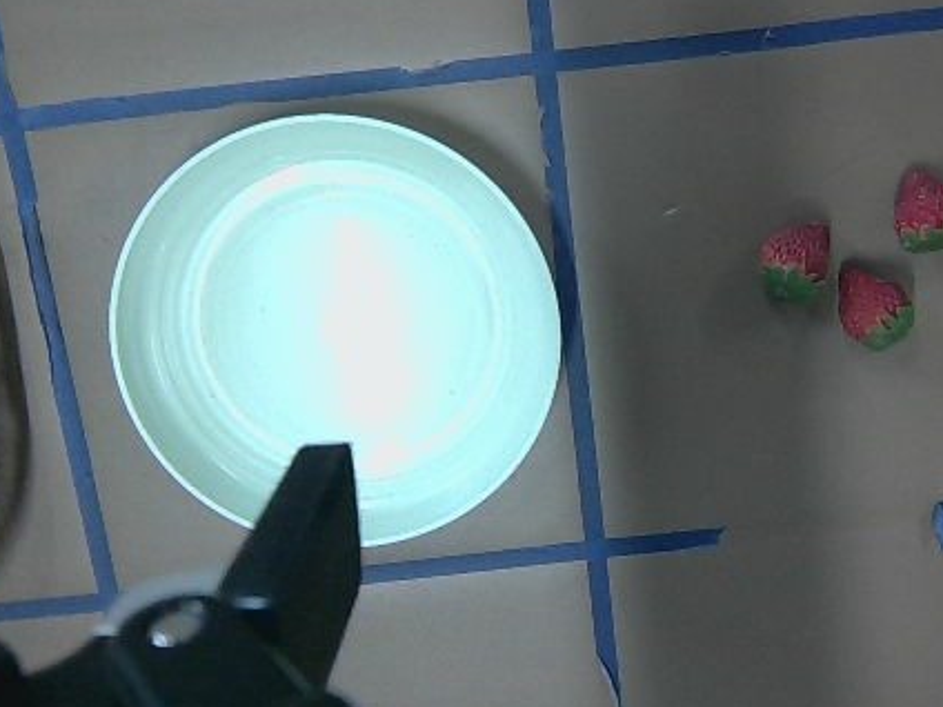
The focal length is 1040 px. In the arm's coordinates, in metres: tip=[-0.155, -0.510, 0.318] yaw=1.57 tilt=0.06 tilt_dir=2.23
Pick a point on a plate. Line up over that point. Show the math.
Plate: pixel (330, 281)
Where the gripper would land: (602, 183)
Offset right in the picture ≈ -0.124 m
Offset up in the picture ≈ -0.042 m
Picture right, in the arm's axes = (cos(yaw), sin(yaw)) = (cos(1.57), sin(1.57)) = (0.001, 1.000)
Picture up, in the arm's axes = (-sin(yaw), cos(yaw)) = (-1.000, 0.001)
Move = offset right * picture right + offset up * picture up = -0.124 * (0.001, 1.000) + (-0.042) * (-1.000, 0.001) = (0.042, -0.124) m
Target = tip + move = (-0.155, -0.510) + (0.042, -0.124) = (-0.113, -0.634) m
Length of the move = sqrt(0.042^2 + (-0.124)^2) = 0.131 m
Lined up to begin with (within 0.02 m)? 0.131 >= 0.02, so no
